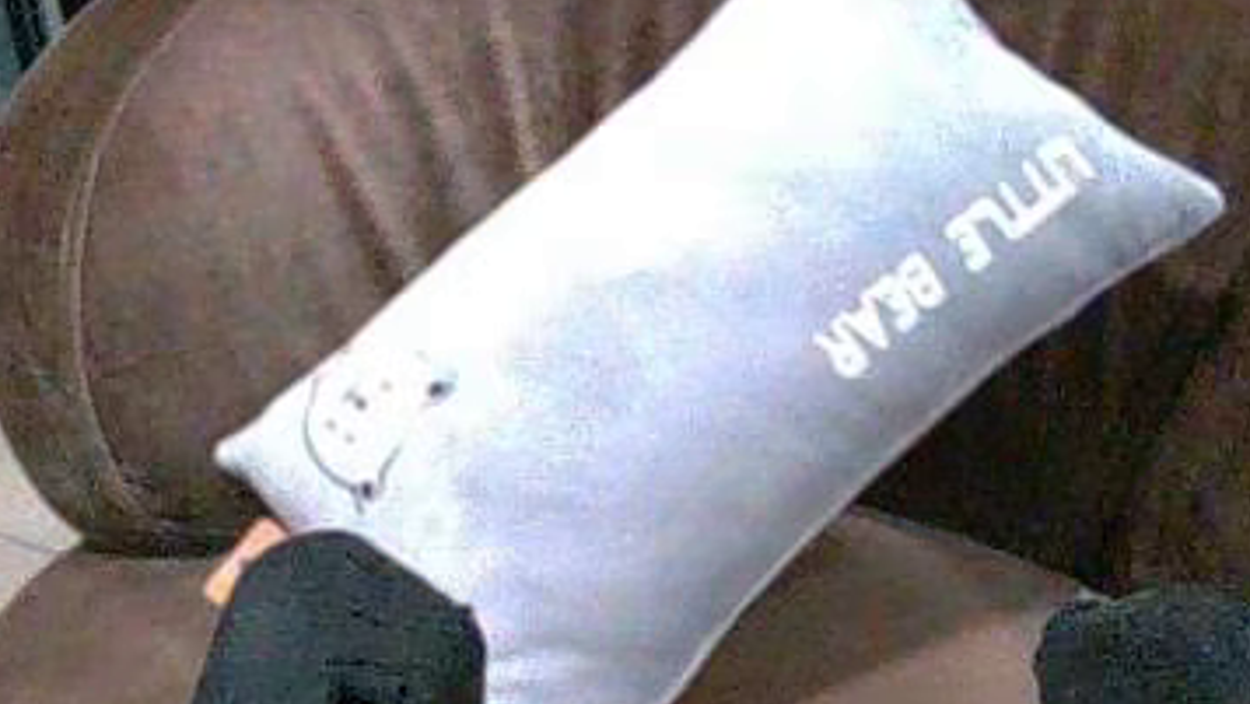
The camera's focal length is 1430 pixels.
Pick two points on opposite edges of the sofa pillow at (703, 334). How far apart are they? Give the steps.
True span ≈ 21.4 cm
Endpoints: (547, 168), (852, 492)
Apparent span = √((852 - 547)² + (492 - 168)²) = 445 px
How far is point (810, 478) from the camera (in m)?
0.617
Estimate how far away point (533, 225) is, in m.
0.660
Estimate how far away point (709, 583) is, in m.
0.606
